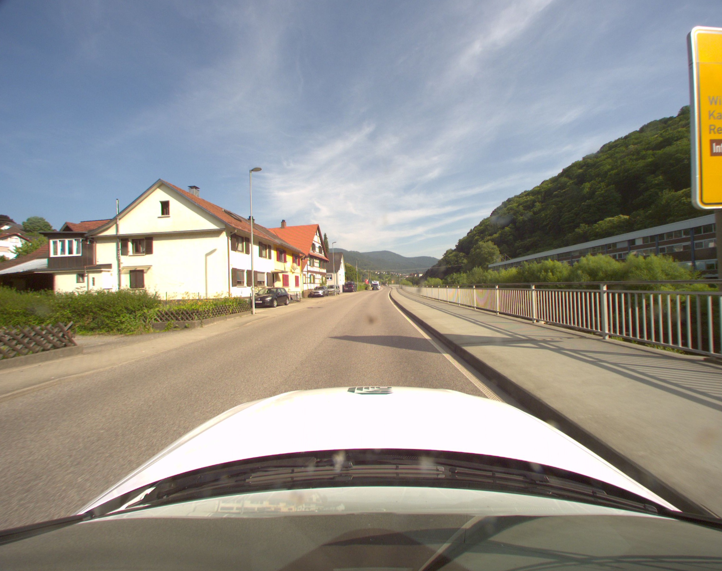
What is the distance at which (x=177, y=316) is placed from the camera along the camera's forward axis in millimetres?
10309

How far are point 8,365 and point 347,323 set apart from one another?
8615mm

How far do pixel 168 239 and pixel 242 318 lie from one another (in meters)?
10.9

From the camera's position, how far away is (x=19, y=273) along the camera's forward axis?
19415 millimetres

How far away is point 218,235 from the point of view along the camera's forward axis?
61.4 feet

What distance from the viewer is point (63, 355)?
19.3 feet

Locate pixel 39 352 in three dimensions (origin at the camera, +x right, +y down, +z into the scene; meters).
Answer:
(-7.20, 1.49, 5.95)

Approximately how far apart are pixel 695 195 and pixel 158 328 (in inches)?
563

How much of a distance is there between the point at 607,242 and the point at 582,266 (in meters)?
32.0

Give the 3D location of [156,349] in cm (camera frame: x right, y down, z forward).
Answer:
(-537, 165, 694)

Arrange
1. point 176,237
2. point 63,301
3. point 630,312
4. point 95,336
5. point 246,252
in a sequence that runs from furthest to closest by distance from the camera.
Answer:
point 246,252 → point 176,237 → point 63,301 → point 95,336 → point 630,312

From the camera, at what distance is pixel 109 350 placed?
6913mm

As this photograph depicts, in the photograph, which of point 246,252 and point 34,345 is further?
point 246,252

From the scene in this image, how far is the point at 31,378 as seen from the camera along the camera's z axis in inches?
177

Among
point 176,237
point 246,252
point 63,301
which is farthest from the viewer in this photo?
point 246,252

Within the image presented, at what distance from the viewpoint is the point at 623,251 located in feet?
202

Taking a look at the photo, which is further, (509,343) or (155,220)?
(155,220)

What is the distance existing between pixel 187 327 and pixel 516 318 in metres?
12.0

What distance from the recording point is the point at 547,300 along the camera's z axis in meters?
7.53

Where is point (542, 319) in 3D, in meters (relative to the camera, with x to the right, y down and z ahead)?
(5.05, 1.01, 7.74)

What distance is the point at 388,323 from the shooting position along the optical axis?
11.2 meters

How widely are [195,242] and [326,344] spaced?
54.1 feet

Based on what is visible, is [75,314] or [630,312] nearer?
[630,312]
